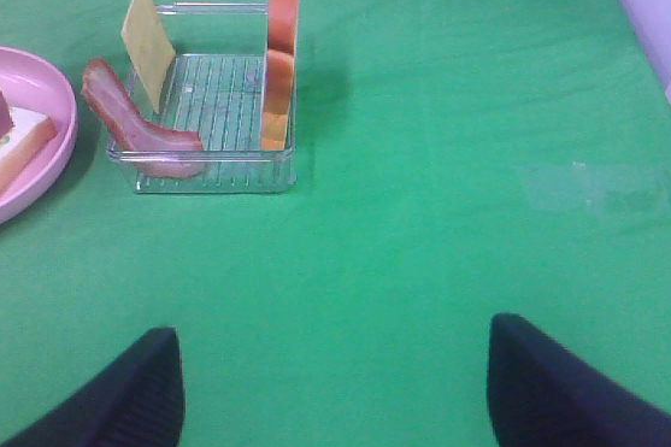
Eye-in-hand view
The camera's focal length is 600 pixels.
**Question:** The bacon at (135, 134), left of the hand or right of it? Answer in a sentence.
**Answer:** In the photo, the bacon at (135, 134) is found to the left of the gripper.

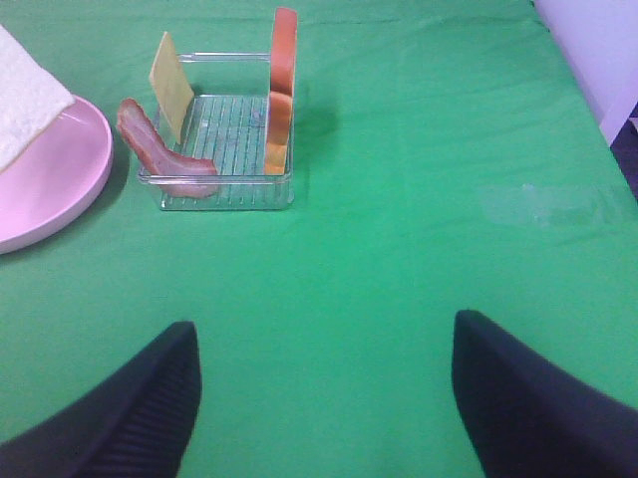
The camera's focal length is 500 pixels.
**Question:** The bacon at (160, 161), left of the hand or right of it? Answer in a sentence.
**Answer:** In the photo, the bacon at (160, 161) is found to the left of the gripper.

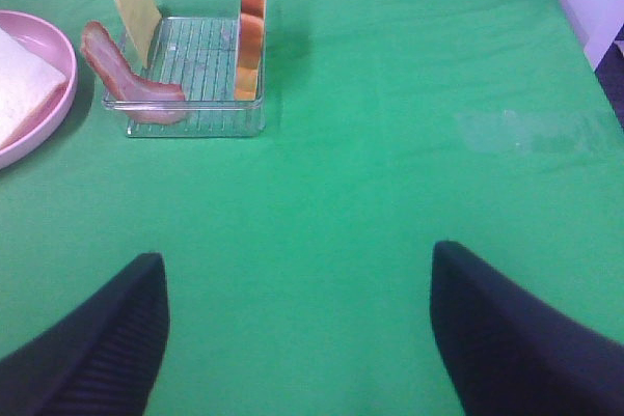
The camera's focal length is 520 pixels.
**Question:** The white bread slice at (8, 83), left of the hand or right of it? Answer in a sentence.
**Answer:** In the photo, the white bread slice at (8, 83) is found to the left of the gripper.

